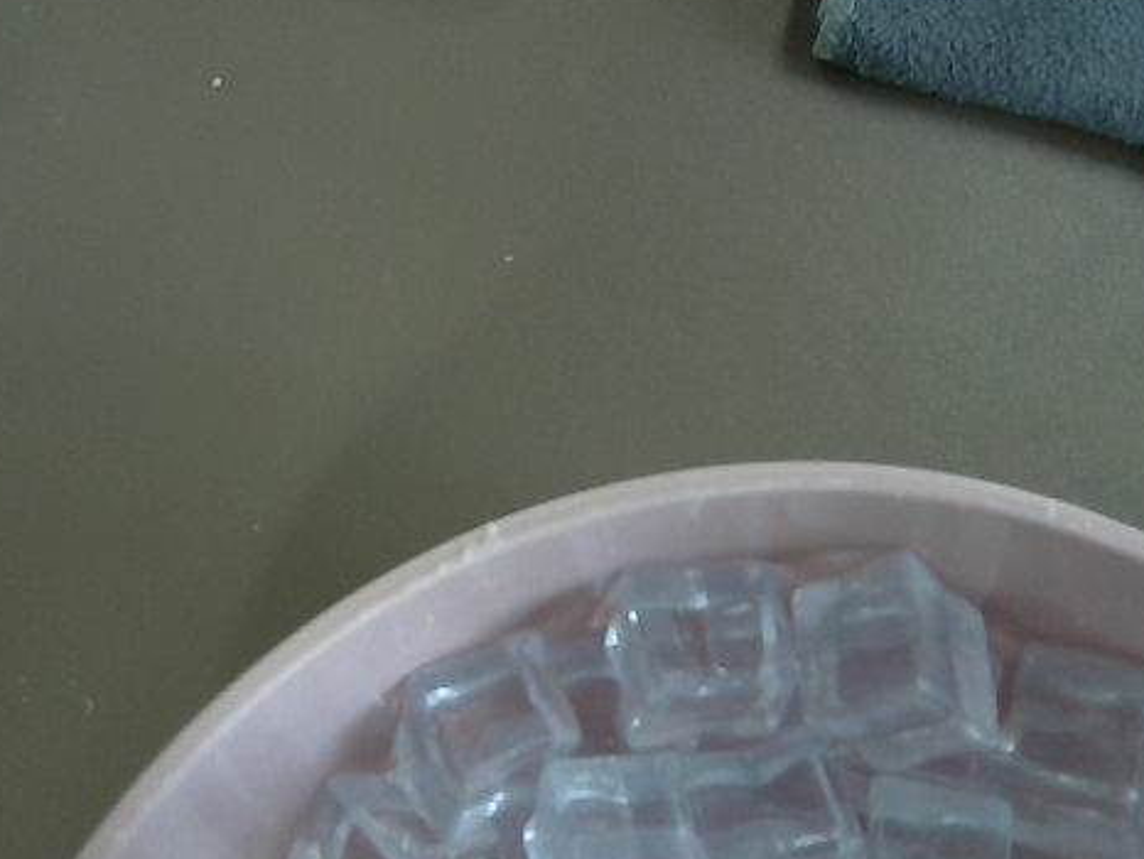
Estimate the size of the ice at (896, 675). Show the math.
Physical size: about 2.9 cm
Edges: (866, 570), (920, 759)
Size in the image = sqrt((920 - 866)^2 + (759 - 570)^2) = 197 px
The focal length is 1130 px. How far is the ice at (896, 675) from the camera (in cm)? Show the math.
Depth = focal length * physical size / size in the image = 1130 * 2.9 / 197 = 16.6 cm
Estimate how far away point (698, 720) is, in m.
0.166
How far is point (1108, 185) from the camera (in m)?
0.251
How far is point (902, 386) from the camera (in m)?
0.242
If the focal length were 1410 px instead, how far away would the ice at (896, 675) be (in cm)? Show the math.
Depth = focal length * physical size / size in the image = 1410 * 2.9 / 197 = 20.8 cm
